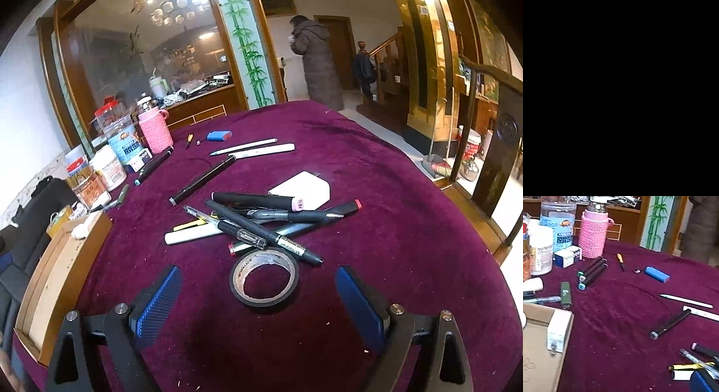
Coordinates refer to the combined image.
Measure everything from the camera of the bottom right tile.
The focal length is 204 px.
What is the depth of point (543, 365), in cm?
26.8
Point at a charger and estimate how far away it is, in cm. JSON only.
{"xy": [557, 331], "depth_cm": 27.0}
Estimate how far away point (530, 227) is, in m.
0.463
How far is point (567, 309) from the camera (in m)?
0.383
